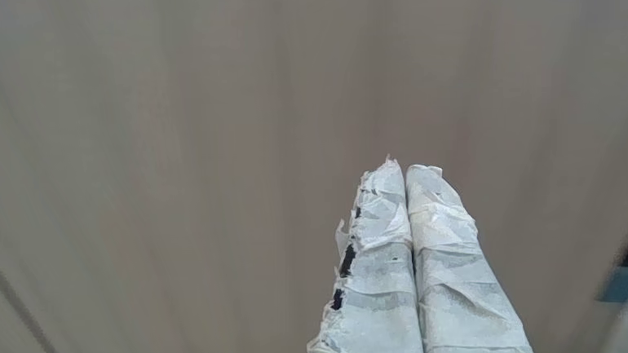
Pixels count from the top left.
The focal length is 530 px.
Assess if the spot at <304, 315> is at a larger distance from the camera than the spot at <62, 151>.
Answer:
yep
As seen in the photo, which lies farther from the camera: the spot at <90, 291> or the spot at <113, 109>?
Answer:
the spot at <90, 291>
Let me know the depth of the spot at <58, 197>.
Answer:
approximately 31.7 centimetres
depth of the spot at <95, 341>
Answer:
approximately 42.3 centimetres
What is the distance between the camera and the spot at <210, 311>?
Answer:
approximately 38.8 centimetres
